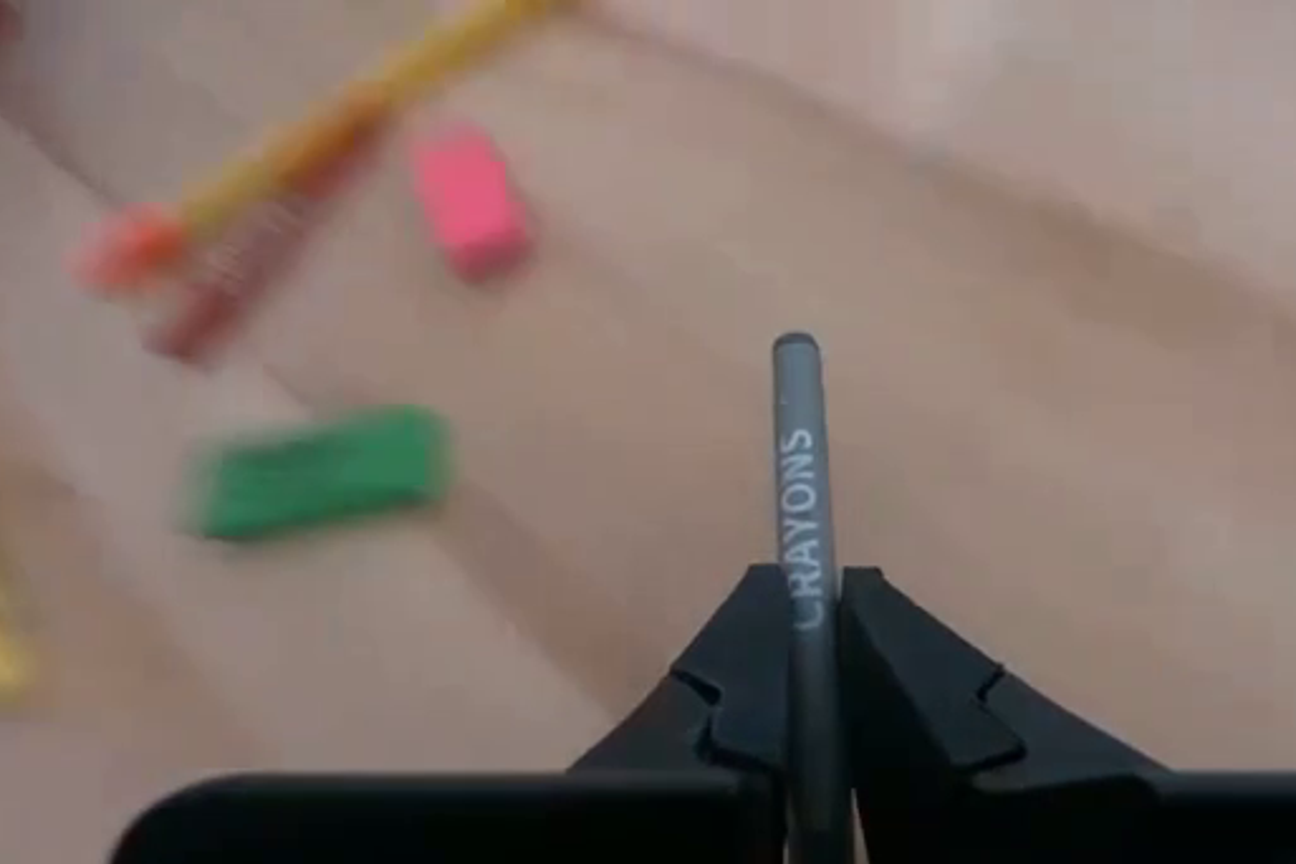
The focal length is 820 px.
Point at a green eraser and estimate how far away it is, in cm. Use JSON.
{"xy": [319, 473], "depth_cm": 16.2}
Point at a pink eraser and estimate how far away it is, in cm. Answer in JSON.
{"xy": [468, 205], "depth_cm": 19.5}
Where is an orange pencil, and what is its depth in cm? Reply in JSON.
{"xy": [354, 114], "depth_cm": 22.5}
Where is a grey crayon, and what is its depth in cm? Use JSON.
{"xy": [799, 481], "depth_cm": 11.2}
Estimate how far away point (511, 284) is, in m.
0.187
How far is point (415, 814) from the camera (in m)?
0.034
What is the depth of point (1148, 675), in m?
0.126
